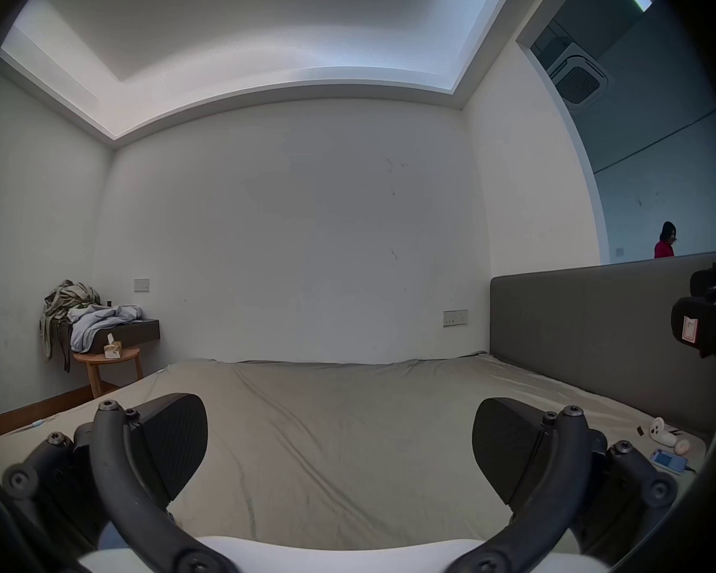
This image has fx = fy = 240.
Query: The surface at column 491, row 343 is how far from the surface at column 398, row 187? Use feet.
Result: 3.8
Query: The surface at column 173, row 253 is how far from the surface at column 303, row 389? Use feet.
Result: 4.1
Query: The surface at column 284, row 403 is how far from the surface at column 335, row 288? Use feet.
Result: 2.4
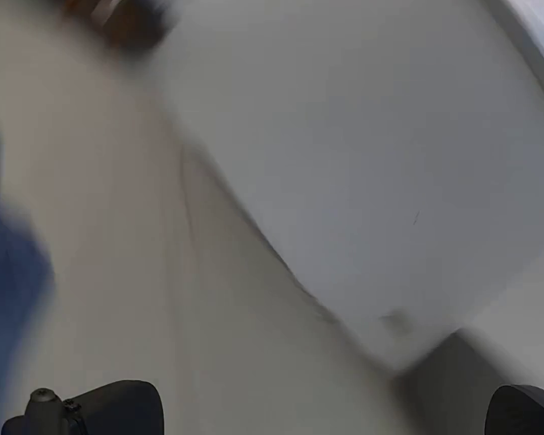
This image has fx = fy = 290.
Query: The surface at column 427, row 209 is how far from the surface at column 391, row 200? Use feet.
Result: 0.6
Query: The surface at column 403, row 240 is how far from the surface at column 533, row 66? Use feet.
Result: 4.6
Query: The surface at column 339, row 38 is how far from the surface at column 482, row 371? Use feet.
Result: 5.6
